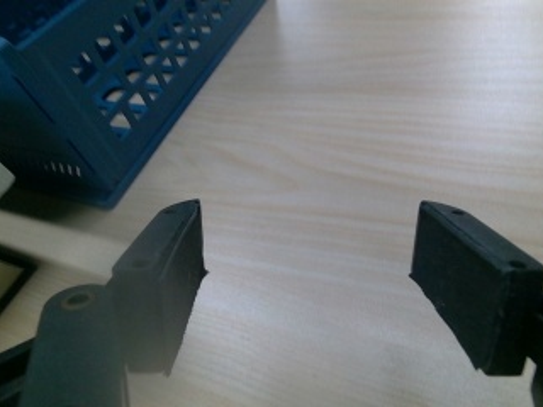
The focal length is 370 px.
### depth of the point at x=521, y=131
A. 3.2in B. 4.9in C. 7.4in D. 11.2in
C.

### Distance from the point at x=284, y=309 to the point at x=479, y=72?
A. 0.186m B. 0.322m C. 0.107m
A.

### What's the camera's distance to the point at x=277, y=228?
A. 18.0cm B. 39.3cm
A.

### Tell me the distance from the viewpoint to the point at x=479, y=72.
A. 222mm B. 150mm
A.

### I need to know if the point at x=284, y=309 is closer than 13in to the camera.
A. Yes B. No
A.

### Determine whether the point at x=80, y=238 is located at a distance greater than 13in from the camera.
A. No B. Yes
A.

